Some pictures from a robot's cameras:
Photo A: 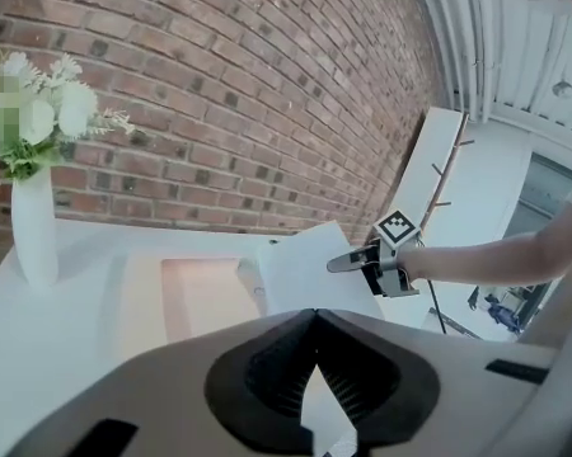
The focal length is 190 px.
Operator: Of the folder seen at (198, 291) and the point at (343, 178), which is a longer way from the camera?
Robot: the point at (343, 178)
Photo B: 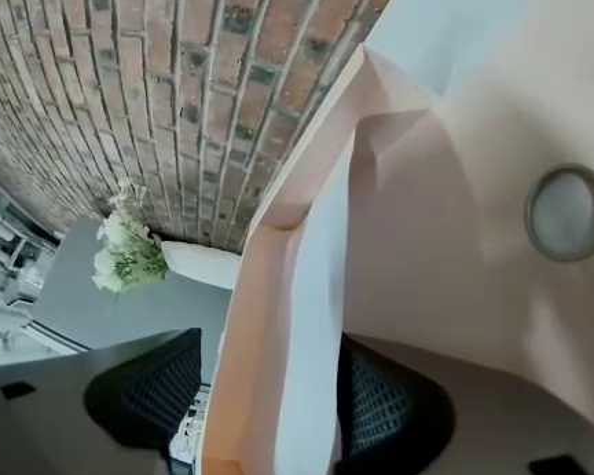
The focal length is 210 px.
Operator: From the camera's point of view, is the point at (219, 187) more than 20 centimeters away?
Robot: yes
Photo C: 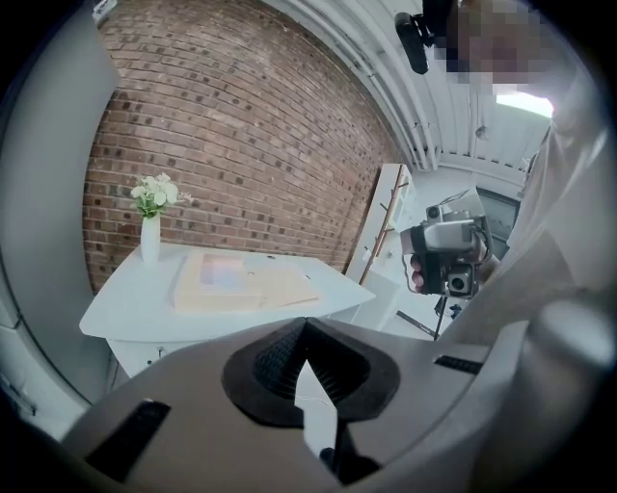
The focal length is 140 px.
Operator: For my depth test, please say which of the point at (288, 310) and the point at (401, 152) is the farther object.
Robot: the point at (401, 152)
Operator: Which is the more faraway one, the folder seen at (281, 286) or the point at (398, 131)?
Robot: the point at (398, 131)
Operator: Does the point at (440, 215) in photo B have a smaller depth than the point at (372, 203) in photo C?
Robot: yes
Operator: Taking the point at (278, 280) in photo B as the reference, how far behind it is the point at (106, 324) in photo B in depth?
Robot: 32.8 centimeters
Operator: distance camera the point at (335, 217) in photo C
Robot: 132.5 centimeters
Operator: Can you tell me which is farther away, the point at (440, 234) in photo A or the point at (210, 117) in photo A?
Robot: the point at (440, 234) in photo A
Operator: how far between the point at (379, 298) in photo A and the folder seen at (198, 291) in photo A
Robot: 52.9 centimeters
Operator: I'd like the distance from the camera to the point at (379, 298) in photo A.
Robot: 57.0 centimeters
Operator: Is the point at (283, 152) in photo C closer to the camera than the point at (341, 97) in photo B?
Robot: no
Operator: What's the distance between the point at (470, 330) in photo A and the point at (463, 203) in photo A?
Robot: 167.3 centimeters
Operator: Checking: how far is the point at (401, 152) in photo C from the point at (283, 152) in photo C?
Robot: 207.0 centimeters
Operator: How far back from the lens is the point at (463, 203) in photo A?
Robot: 174.8 centimeters
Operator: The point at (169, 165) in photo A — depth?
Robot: 47.8 centimeters
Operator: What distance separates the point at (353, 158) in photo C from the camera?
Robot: 121.2 centimeters
